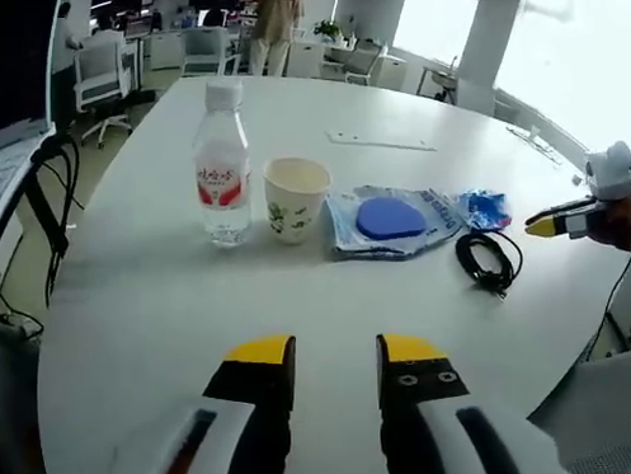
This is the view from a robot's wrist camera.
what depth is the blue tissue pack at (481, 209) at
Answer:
417 mm
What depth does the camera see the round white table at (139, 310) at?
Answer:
218 mm
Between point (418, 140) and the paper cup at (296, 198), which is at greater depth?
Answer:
point (418, 140)
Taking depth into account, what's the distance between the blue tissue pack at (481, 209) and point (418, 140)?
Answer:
305 mm
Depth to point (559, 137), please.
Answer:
1588 mm
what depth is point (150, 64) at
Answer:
3473 mm
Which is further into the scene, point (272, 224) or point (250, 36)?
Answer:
point (250, 36)
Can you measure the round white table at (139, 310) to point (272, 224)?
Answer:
179 mm
